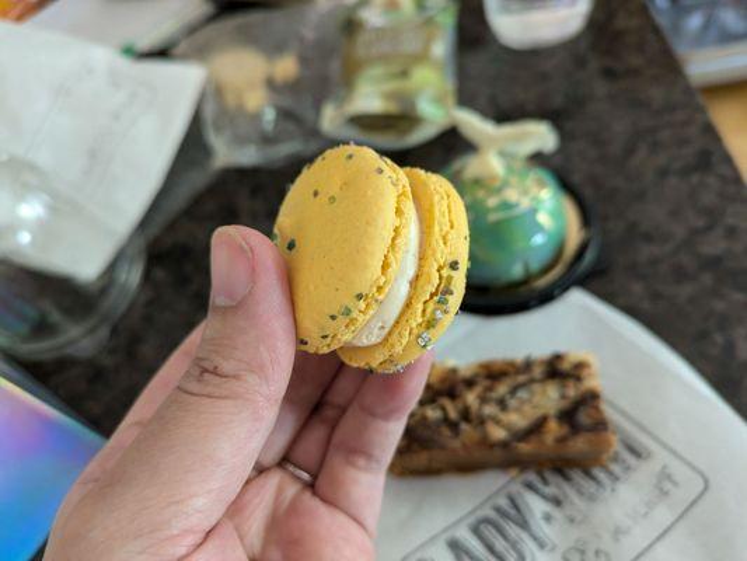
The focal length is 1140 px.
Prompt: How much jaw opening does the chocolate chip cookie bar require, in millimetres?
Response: approximately 47 mm

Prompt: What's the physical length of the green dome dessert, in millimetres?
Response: approximately 79 mm

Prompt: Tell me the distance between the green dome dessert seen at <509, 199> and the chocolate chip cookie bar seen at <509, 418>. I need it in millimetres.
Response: approximately 111 mm

